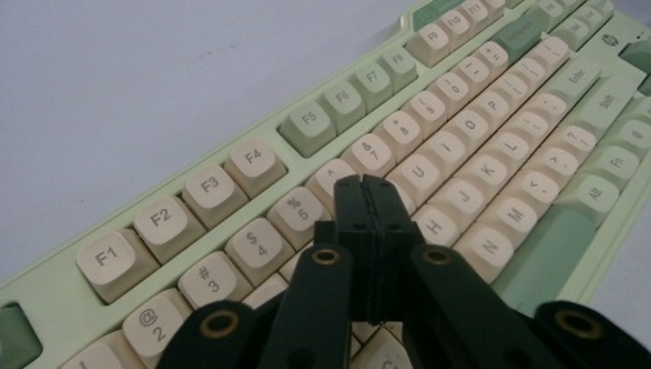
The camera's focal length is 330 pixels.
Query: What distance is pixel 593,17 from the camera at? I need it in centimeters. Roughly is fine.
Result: 20 centimeters or so.
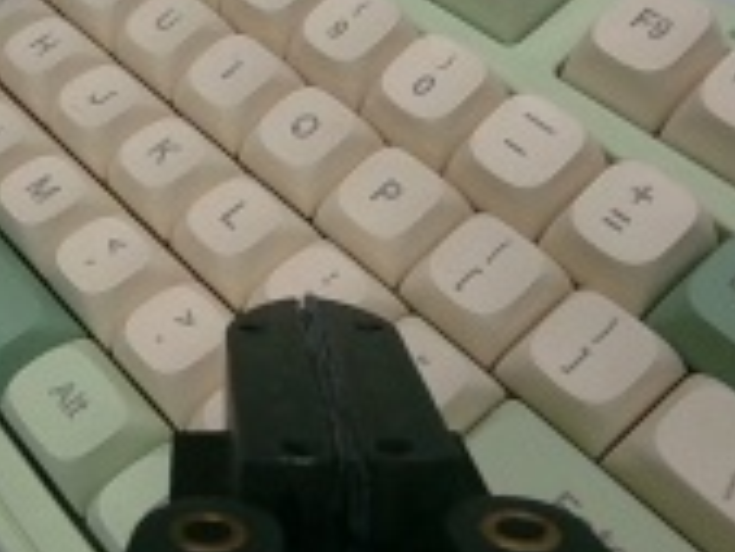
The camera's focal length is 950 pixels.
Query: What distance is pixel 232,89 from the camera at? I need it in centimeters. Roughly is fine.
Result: 16 centimeters or so.
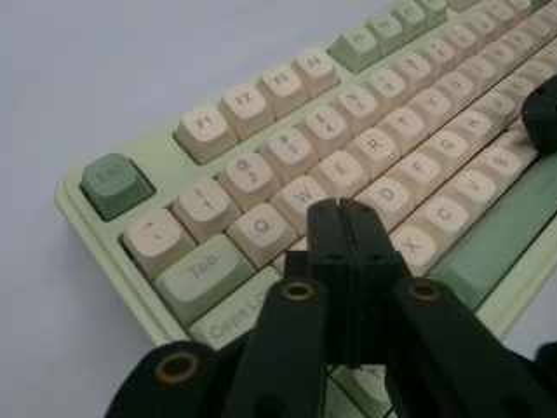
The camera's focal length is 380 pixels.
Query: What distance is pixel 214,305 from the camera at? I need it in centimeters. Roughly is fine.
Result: 12 centimeters or so.
